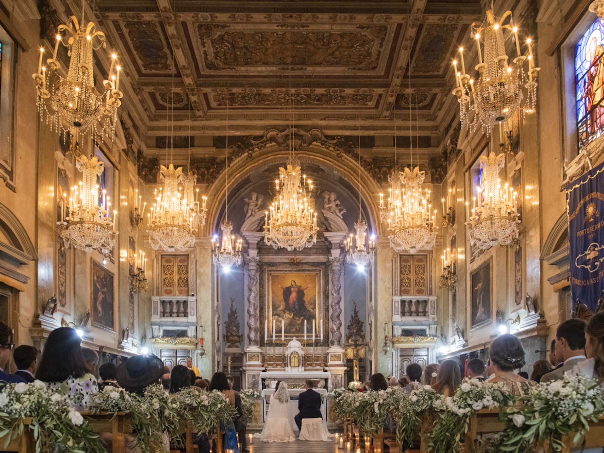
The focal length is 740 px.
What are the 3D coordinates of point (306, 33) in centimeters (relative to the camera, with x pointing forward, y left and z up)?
(1594, -11, 417)

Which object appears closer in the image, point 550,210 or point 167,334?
point 550,210

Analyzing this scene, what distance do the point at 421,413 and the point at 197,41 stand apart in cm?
1151

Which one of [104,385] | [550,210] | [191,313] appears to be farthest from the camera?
[191,313]

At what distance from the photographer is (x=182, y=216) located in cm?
1498

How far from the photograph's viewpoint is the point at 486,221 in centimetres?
1206

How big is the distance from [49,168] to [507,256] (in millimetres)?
8554

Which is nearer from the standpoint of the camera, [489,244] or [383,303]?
[489,244]

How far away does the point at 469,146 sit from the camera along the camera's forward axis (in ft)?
57.2

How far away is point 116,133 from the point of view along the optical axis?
17.2 metres

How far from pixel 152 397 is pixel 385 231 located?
48.2ft

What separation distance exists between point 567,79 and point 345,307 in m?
16.1

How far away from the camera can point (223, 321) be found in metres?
25.8

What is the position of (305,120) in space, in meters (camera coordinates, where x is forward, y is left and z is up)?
(20.94, -0.09, 3.01)

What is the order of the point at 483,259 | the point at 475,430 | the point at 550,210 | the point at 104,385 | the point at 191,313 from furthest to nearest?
1. the point at 191,313
2. the point at 483,259
3. the point at 550,210
4. the point at 104,385
5. the point at 475,430

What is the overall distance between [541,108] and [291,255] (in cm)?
1499

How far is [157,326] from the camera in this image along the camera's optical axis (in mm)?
20299

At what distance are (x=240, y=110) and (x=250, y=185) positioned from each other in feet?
12.2

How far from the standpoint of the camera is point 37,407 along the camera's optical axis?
4176 millimetres

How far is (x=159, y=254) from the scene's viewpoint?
67.6 feet

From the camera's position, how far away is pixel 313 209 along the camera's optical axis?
53.4 feet

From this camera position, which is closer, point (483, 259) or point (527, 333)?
point (527, 333)

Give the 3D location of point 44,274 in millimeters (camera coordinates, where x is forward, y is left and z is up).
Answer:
(12006, 4224, -779)
